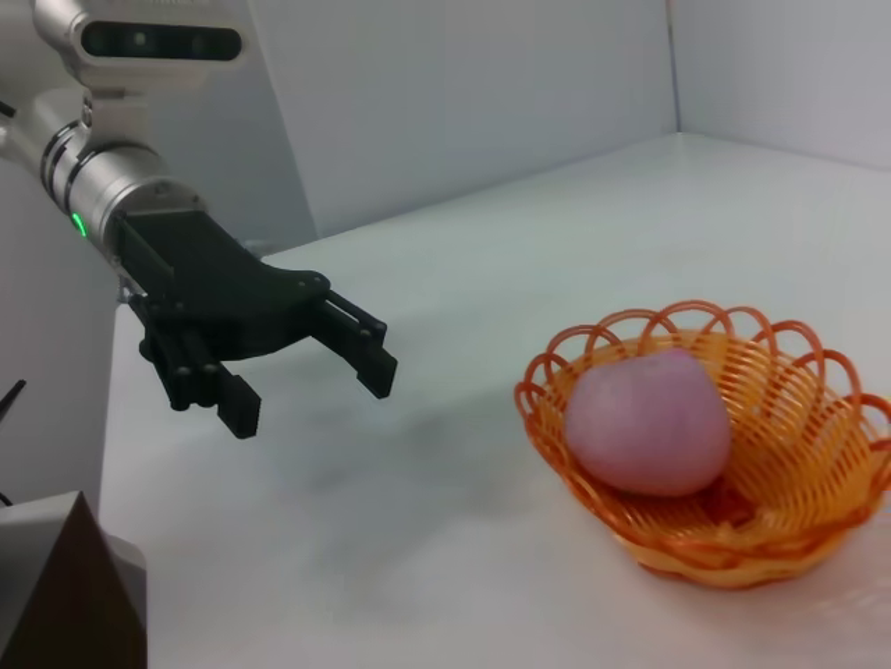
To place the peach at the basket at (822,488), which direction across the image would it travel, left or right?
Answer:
right
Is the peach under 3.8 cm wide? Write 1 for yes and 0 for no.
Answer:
0
